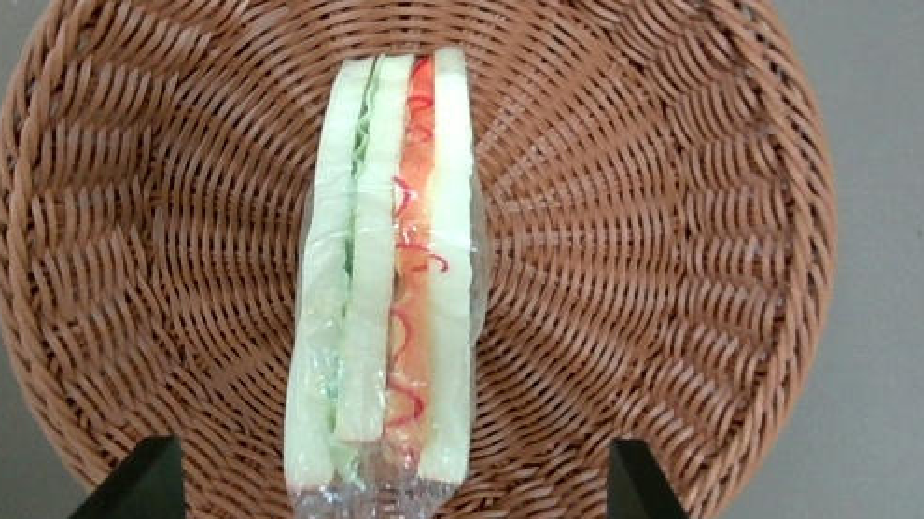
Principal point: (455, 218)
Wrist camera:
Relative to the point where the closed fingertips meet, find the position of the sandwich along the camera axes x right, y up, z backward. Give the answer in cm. -0.8, 3.8, -4.7
